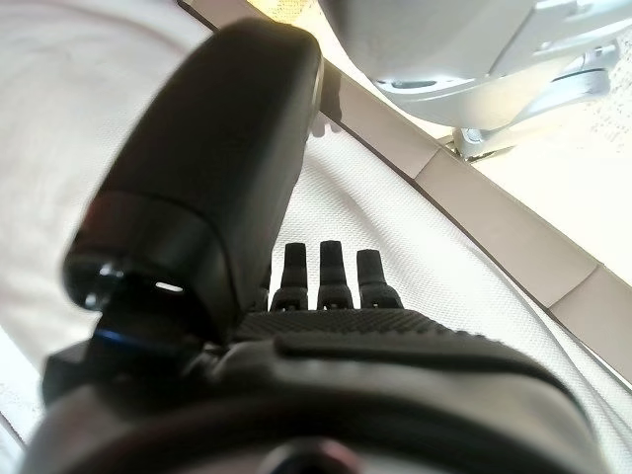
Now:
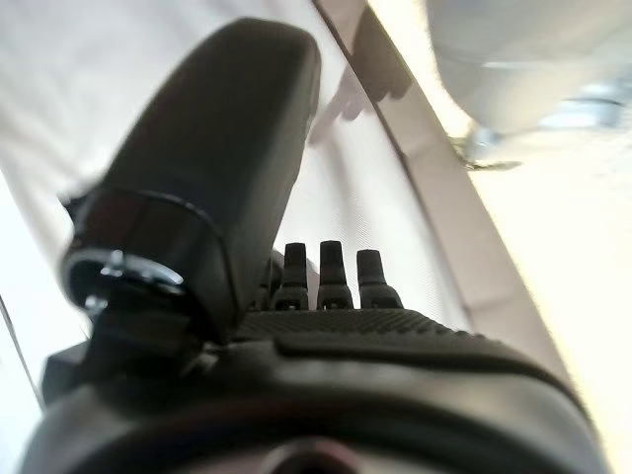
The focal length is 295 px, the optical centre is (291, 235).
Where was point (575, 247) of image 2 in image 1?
[615, 190]
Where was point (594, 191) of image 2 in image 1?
[609, 130]
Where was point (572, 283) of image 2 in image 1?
[628, 226]
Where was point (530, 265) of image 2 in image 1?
[580, 223]
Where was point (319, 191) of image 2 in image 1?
[368, 233]
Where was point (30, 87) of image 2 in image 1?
[26, 236]
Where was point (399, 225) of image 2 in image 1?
[458, 236]
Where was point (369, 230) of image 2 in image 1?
[435, 254]
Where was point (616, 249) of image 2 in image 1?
out of view
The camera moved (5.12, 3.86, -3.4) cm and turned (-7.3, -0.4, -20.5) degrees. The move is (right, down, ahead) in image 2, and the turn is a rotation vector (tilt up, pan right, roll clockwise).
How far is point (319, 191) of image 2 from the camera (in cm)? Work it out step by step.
Same point in image 1: (368, 233)
Lens distortion: small
With the camera's turn undone = (368, 233) rotated by (7.3, 0.4, 20.5) degrees = (373, 224)
Parallax in x = 373 - 319 = 54 px
Pixels from centre = 373 - 291 = 82 px
Depth = (focal length · move right - pixels from centre · move ahead) / parallax = (295 · 5.12 - 82 · (-3.4)) / 54 = (1510.4 - (-278.8)) / 54 = 1789.2 / 54 = 33.1 cm
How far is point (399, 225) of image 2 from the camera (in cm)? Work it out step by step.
Same point in image 1: (458, 236)
Lens distortion: small
With the camera's turn undone = (458, 236) rotated by (7.3, 0.4, 20.5) degrees = (456, 258)
Parallax in x = 456 - 399 = 57 px
Pixels from centre = 456 - 291 = 165 px
Depth = (focal length · move right - pixels from centre · move ahead) / parallax = (295 · 5.12 - 165 · (-3.4)) / 57 = (1510.4 - (-561)) / 57 = 2071.4 / 57 = 36.3 cm
